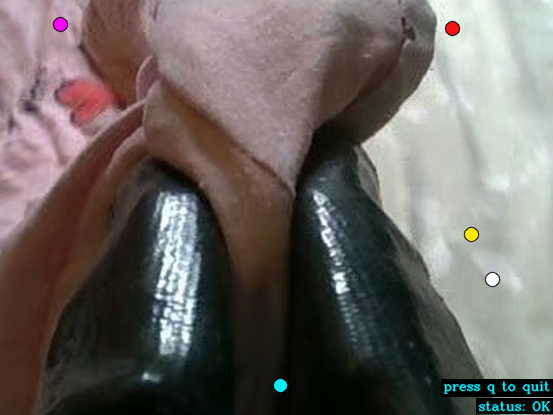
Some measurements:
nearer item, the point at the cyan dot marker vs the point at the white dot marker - The point at the cyan dot marker.
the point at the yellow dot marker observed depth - 54 centimeters.
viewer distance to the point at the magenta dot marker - 73 centimeters.
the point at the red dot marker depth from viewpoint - 77 centimeters.
